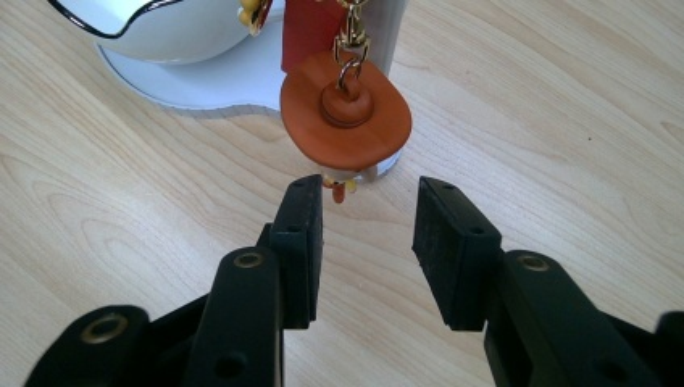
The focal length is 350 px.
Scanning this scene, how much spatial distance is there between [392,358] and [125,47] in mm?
234

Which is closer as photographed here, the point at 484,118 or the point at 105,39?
the point at 105,39

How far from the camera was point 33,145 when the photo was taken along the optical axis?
0.241 meters

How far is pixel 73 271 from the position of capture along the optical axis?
22.9 centimetres

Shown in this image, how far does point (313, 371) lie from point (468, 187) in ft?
0.511

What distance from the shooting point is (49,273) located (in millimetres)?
229

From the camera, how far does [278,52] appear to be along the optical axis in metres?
0.236

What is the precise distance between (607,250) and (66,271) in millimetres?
356

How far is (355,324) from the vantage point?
223 mm

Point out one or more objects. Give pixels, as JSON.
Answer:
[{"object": "orange keychain charm", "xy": [347, 121]}]

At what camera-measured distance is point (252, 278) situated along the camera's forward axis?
6.6 centimetres

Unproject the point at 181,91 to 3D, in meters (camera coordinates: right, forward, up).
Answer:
(-0.106, 0.231, 0.068)

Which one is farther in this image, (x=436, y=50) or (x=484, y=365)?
(x=436, y=50)

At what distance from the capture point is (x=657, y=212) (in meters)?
0.233

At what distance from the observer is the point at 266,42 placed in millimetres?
237

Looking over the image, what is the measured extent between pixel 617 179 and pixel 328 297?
210mm

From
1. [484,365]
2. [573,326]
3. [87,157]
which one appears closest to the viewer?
[573,326]

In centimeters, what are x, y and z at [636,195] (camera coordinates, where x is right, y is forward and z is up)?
(19.9, 23.4, -0.2)
